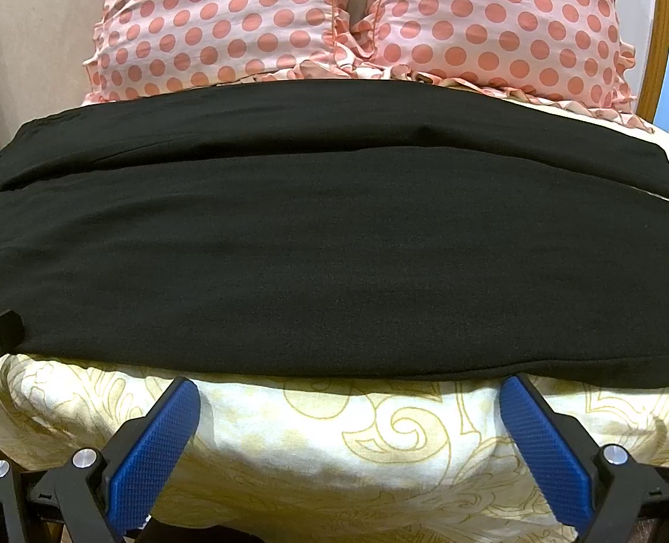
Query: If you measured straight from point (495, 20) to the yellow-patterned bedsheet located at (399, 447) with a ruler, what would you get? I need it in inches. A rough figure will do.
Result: 19 inches
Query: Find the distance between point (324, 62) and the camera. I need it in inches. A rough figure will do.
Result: 16 inches
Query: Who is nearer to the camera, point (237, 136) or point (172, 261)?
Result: Point (172, 261)
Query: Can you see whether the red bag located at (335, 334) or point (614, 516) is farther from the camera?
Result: I can't tell, because I don't see any red bag.
